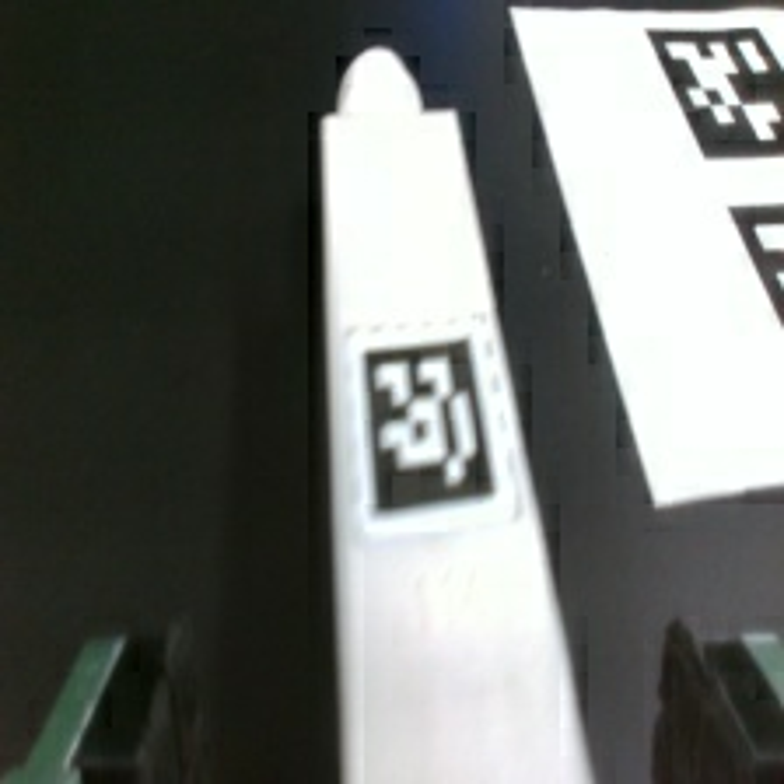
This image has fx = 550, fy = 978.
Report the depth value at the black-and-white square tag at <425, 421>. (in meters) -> It's about 0.093 meters away.
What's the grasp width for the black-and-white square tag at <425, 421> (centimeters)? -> I'd estimate 1.8 centimeters.
